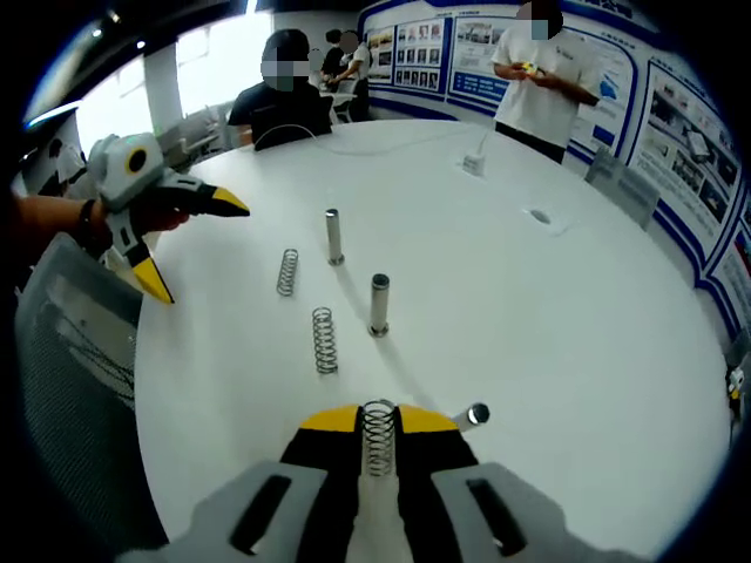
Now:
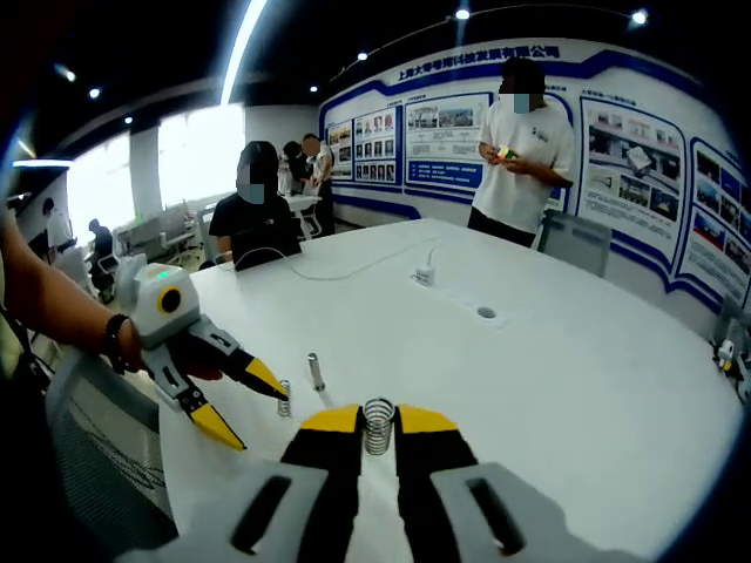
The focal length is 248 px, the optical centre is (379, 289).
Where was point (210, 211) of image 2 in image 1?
[232, 105]
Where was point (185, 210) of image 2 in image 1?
[208, 115]
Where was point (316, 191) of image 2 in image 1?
[351, 89]
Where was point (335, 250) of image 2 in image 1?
[370, 131]
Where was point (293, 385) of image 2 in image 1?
[302, 256]
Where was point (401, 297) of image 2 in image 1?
[445, 179]
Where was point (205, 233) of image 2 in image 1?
[226, 126]
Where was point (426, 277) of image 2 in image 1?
[474, 164]
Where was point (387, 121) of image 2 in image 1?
[434, 30]
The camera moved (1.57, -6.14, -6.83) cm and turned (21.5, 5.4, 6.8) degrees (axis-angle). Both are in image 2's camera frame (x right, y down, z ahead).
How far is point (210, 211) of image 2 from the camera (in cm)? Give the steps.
In image 1: (232, 105)
Lens distortion: too large to triangulate
Depth ≈ 123.8 cm
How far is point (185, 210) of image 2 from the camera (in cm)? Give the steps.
In image 1: (208, 115)
Lens distortion: too large to triangulate
Depth ≈ 317.3 cm
